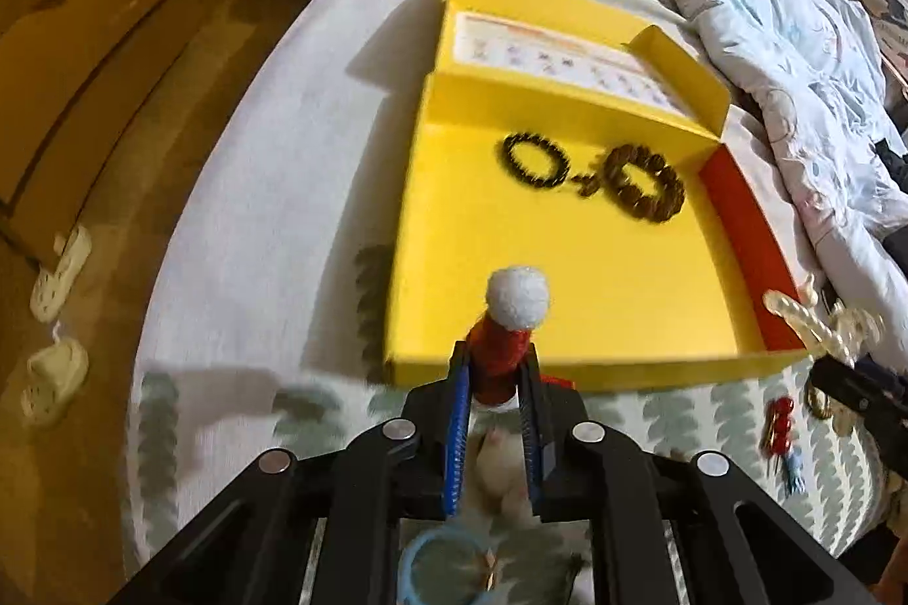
(1) If I poke the yellow box at (652, 303) on its right side, will it slide toward the centre of the photo?
Solution: yes
(2) If you guide a person facing the camera toward the yellow box at (652, 303) by clock directions, with 12 straight ahead, is it closer to 9 o'clock or 3 o'clock?
Solution: 9 o'clock
